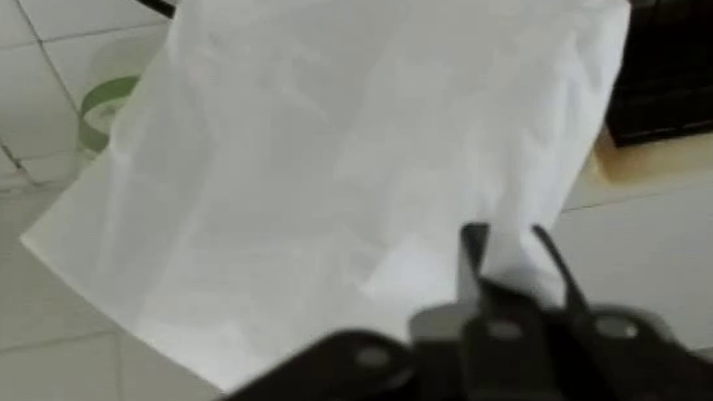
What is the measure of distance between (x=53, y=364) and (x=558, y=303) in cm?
50.9

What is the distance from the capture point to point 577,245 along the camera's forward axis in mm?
370

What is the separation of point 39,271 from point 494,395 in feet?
1.851

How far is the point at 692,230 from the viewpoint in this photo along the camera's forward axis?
1.230ft

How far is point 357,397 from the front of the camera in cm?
11.2

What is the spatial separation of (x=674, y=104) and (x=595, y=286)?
0.676 feet

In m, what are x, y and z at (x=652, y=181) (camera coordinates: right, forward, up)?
(0.104, 0.336, 0.007)

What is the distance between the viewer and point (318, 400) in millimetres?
111

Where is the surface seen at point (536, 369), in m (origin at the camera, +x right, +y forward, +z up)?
(0.022, 0.118, -0.021)

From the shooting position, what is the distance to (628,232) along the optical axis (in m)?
0.368

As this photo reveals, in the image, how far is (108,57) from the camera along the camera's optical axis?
1.786 feet

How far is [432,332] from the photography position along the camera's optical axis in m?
0.141

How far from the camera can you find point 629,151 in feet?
1.114

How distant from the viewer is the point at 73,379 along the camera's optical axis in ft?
1.918

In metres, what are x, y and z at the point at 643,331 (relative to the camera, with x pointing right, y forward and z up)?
(0.038, 0.129, -0.018)
